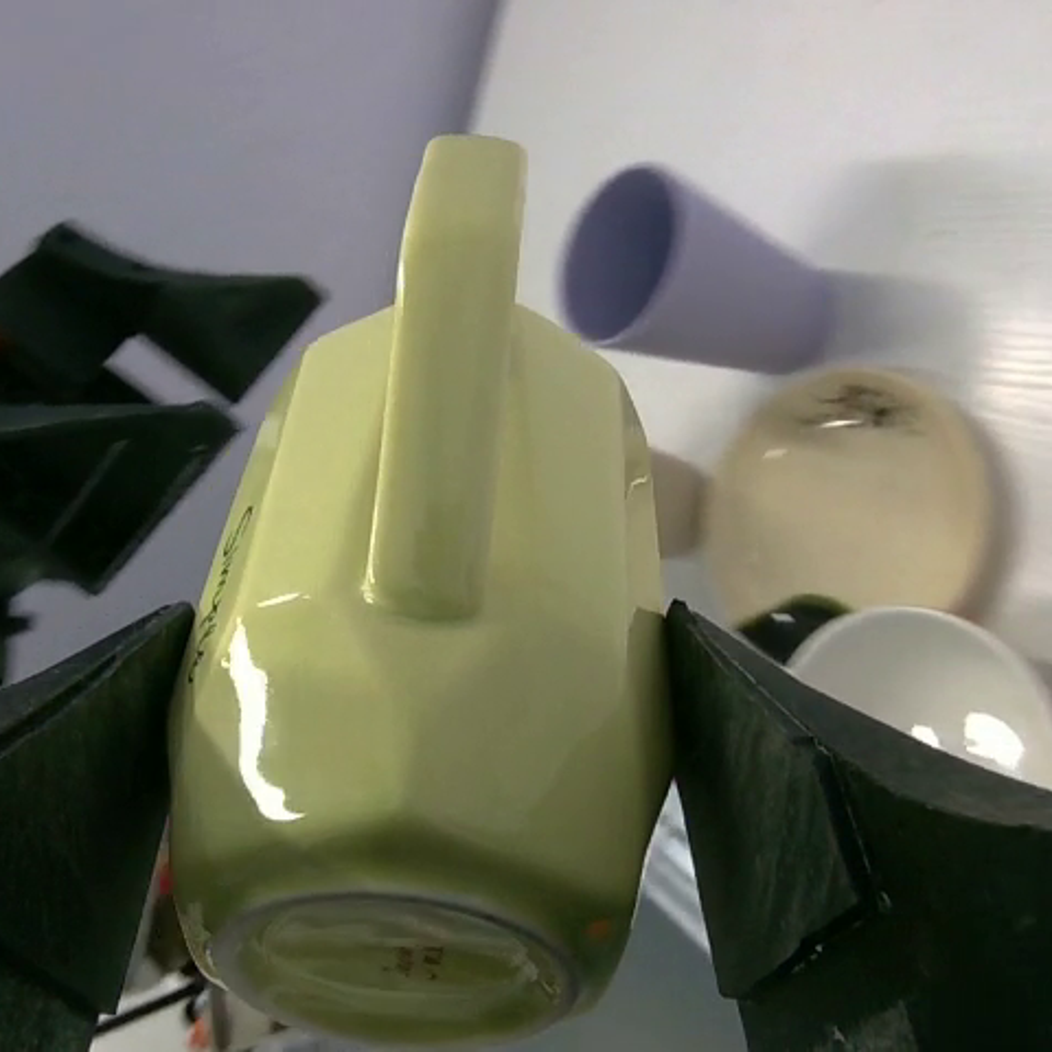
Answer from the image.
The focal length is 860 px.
Input: Once the picture is rotated 180 degrees, which would have the smaller top-origin y pixel value, the mug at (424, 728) or the lavender tumbler?
Output: the mug
Input: If a spotlight crossed the photo starting at the right edge, would it light the lavender tumbler before or after lighting the centre?
Output: before
Input: If a radar at the camera scanned the scene, which of the lavender tumbler or the mug would give the shorter echo delay?
Output: the mug
Input: If the picture were reflected across its vertical centre line, is the mug then to the right or left of the lavender tumbler?
Output: right
Input: Does the cream plate at (851, 487) lie within pixel columns 0 to width / 2?
Output: no
Input: Does `assert z(the lavender tumbler) >= z(the mug)` pass, with z the distance along the camera's optical axis?
Output: yes
